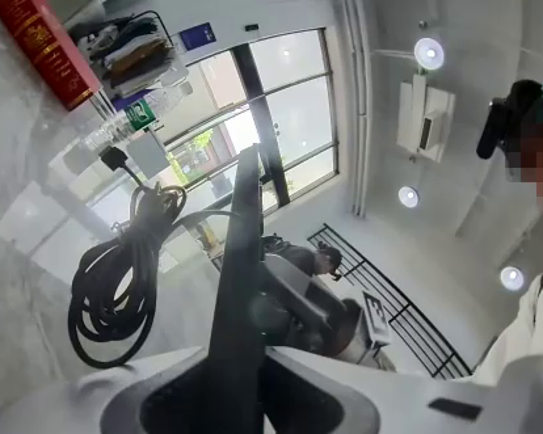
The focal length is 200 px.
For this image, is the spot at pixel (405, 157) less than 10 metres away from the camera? yep
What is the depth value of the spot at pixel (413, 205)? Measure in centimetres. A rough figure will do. Maybe 455 centimetres.
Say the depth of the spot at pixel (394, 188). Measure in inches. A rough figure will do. Its depth is about 228 inches.
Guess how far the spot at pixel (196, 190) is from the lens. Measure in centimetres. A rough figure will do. That's 379 centimetres.
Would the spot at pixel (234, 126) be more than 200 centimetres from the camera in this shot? yep
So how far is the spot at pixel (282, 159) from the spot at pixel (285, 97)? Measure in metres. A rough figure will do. 1.33 metres or so.
